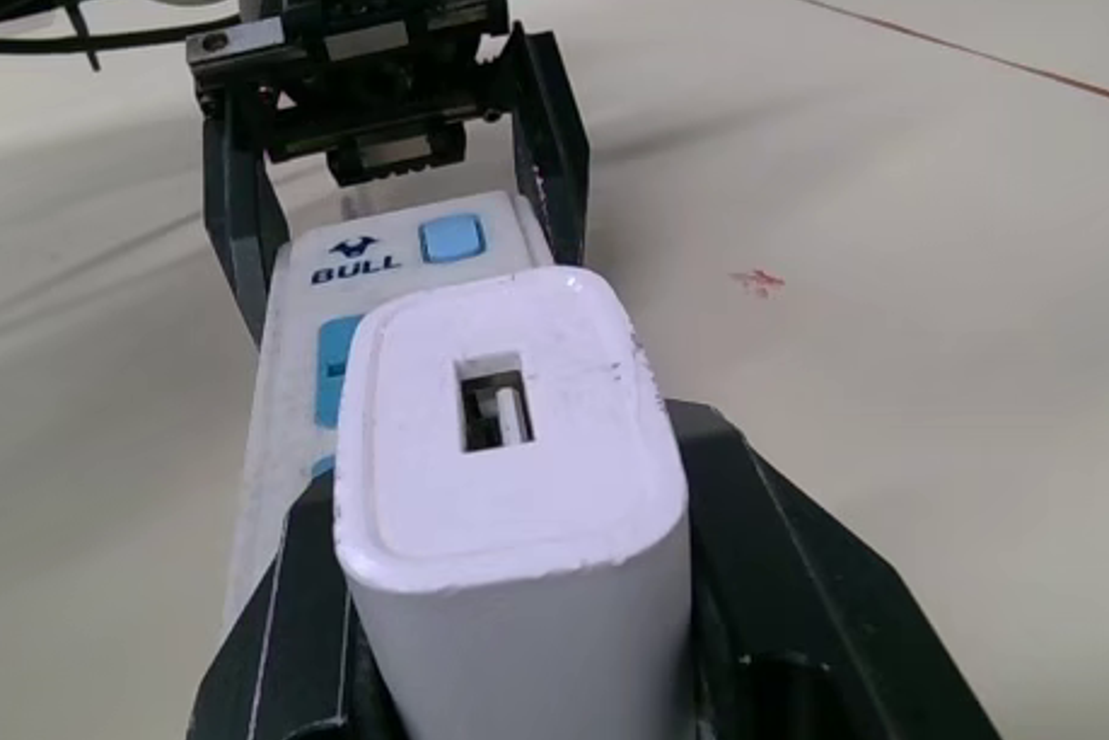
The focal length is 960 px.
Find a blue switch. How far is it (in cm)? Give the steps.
Pixel: (450, 238)
Endpoints: (421, 244), (483, 232)
Apparent span = sqrt((483 - 421)^2 + (244 - 232)^2) = 63 px
Actual span: about 1.2 cm
Depth = focal length * actual span / apparent span = 960 * 1.2 / 63 = 18.3 cm
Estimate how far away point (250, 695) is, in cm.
6.7
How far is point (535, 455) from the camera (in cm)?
6.7
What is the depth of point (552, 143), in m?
0.199
